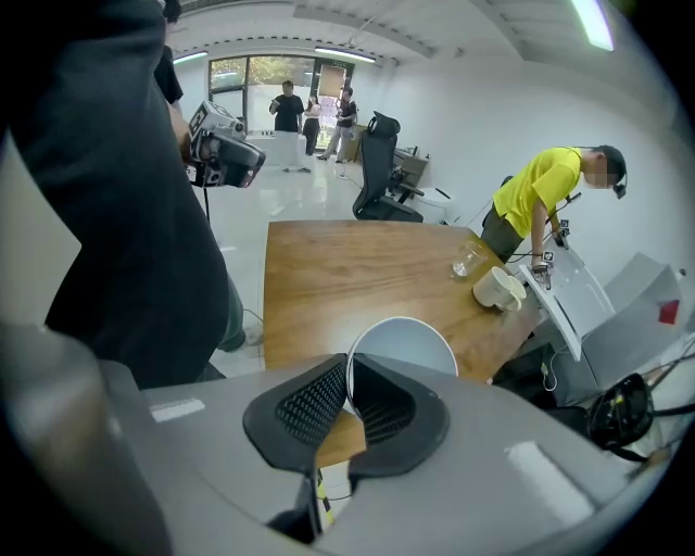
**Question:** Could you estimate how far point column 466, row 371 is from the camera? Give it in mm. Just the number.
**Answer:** 283

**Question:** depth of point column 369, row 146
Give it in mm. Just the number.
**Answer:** 939

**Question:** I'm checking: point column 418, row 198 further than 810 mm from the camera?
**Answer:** Yes

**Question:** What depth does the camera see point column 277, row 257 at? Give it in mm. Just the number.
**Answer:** 389

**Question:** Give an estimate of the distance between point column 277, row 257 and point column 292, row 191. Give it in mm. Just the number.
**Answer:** 2254

